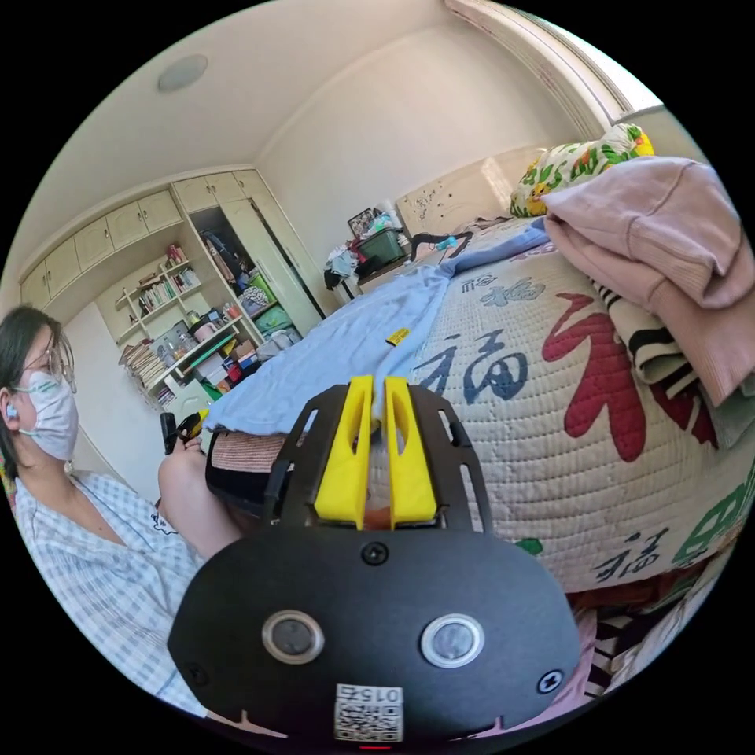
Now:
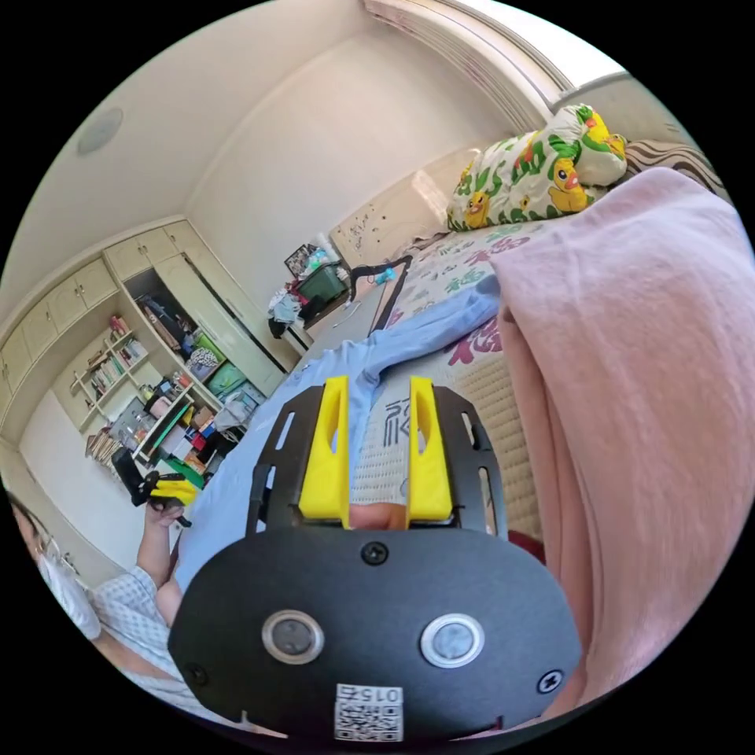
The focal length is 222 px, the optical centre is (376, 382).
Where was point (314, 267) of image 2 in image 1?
[377, 228]
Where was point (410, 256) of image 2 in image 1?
[471, 232]
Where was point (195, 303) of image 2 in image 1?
[256, 246]
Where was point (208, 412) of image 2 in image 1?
[249, 346]
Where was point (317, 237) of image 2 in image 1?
[383, 202]
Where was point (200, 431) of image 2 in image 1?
[239, 361]
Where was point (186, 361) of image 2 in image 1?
[238, 296]
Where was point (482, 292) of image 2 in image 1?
[537, 228]
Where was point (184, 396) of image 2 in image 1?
[230, 326]
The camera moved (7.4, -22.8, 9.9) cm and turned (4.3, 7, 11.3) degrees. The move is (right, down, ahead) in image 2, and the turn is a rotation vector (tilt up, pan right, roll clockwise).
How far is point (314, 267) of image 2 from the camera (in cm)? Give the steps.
Same point in image 1: (377, 228)
Lens distortion: too large to triangulate
Depth by eye ≈ 172.8 cm
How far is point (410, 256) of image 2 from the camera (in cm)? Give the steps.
Same point in image 1: (471, 232)
Lens distortion: too large to triangulate
Depth by eye ≈ 137.1 cm
